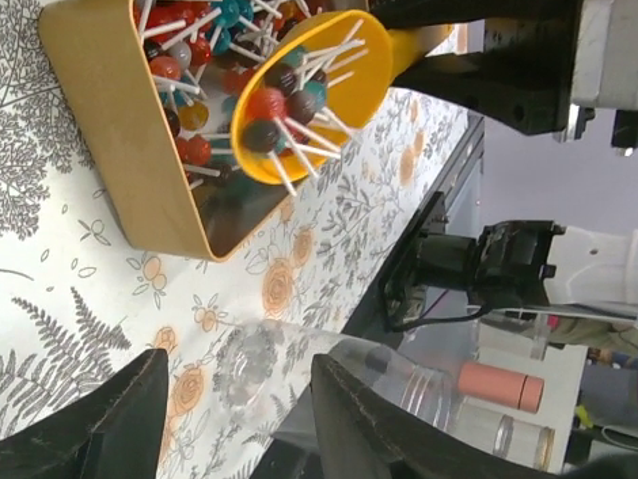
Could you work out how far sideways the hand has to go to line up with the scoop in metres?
Right: 0.059 metres.

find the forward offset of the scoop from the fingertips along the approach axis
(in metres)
0.177 metres.

